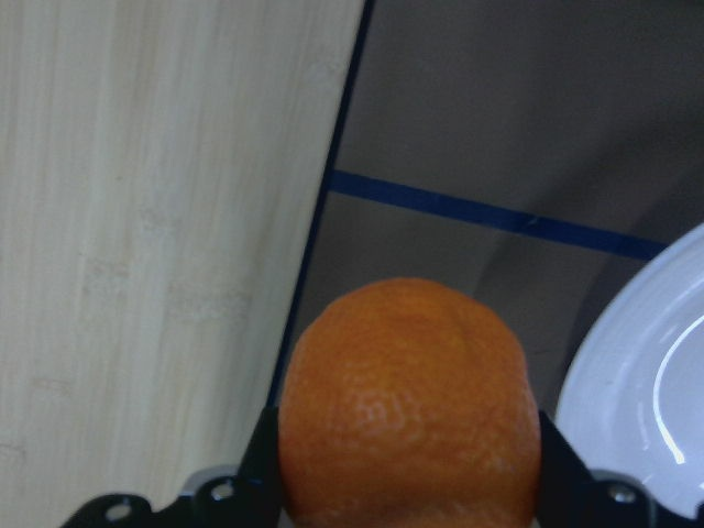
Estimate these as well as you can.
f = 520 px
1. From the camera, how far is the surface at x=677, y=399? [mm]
244mm
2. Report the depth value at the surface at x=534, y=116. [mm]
217mm
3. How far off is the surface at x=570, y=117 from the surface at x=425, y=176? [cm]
6.5cm
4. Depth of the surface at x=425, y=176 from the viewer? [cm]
22.7cm
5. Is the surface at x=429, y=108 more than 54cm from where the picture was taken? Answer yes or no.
no
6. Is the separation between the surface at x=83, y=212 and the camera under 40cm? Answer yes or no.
yes
